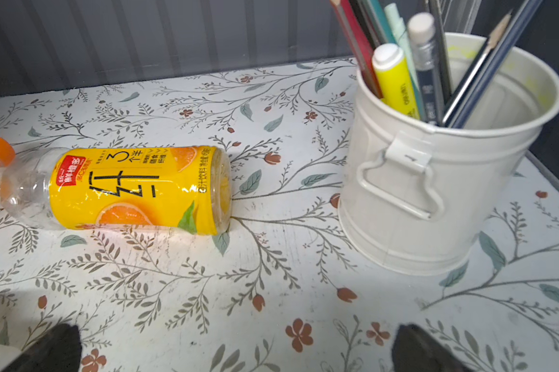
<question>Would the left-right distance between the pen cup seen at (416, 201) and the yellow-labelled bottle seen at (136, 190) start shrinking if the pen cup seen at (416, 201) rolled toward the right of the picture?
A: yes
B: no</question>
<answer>B</answer>
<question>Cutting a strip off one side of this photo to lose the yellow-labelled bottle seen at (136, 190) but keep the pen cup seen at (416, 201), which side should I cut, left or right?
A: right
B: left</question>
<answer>B</answer>
